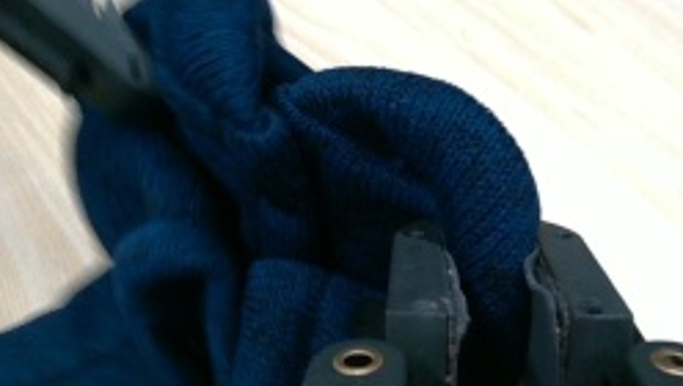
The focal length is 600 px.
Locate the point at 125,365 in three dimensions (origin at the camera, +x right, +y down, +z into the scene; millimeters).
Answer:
(-83, 67, 243)

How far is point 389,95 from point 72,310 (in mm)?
210

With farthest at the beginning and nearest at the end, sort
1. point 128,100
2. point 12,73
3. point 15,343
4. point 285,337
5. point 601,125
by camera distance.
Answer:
point 12,73
point 601,125
point 15,343
point 128,100
point 285,337

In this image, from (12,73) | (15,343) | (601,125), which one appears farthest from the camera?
(12,73)

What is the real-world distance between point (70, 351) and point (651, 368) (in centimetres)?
23.7

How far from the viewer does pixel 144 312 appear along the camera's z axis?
5.02 inches

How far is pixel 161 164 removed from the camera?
0.448 feet

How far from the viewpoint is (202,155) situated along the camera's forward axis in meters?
0.13

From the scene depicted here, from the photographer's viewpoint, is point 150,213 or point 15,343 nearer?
point 150,213

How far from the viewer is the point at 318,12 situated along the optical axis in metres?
0.37

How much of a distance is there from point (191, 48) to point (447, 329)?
3.11 inches

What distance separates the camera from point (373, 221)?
0.12 meters

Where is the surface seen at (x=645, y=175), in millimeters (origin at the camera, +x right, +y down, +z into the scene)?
(152, -10, 281)

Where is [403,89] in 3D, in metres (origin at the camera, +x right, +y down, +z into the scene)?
(0.010, -0.017, 0.098)

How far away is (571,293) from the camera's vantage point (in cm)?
7.6

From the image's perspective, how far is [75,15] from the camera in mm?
128

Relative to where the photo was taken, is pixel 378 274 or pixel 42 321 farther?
pixel 42 321

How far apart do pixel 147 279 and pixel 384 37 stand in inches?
10.62

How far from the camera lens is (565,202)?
0.28 meters

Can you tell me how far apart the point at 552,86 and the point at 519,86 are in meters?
0.02

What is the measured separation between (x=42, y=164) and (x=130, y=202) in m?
0.20

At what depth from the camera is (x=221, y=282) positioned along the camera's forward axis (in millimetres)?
118

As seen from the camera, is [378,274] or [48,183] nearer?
[378,274]
